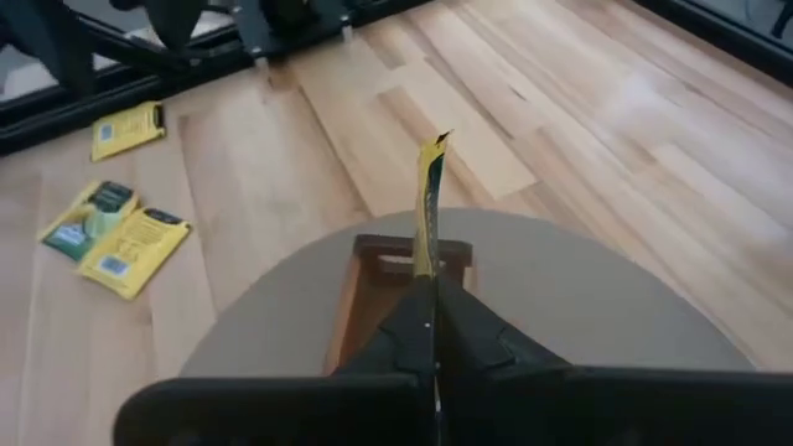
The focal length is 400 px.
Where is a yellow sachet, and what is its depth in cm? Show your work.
Pixel: (122, 262)
Endpoints: (103, 284), (164, 211)
Apparent span = sqrt((164 - 103)**2 + (284 - 211)**2) = 95 px
Real span ~ 7.4 cm
Distance from the camera = focal length * real span / apparent span = 400 * 7.4 / 95 = 31.2 cm
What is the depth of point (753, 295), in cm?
25.9
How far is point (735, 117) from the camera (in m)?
0.345
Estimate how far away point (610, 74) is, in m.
0.394
